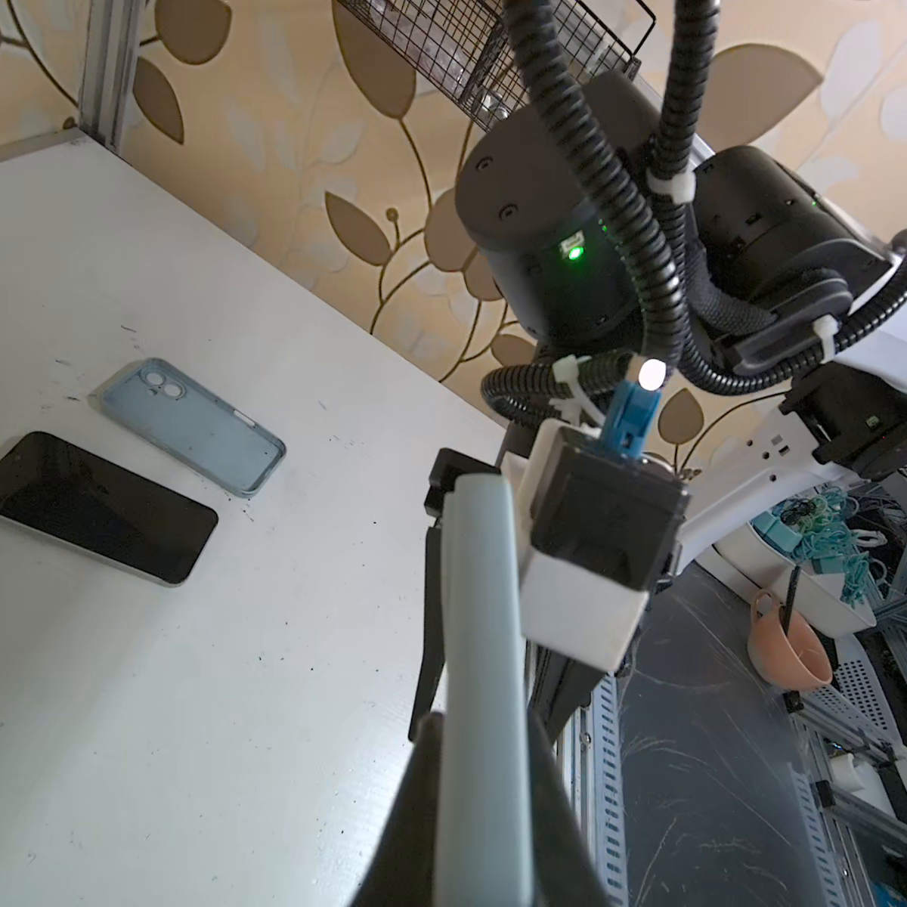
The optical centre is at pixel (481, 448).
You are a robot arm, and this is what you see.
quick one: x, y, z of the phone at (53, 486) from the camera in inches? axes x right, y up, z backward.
(-12.6, -0.9, -14.8)
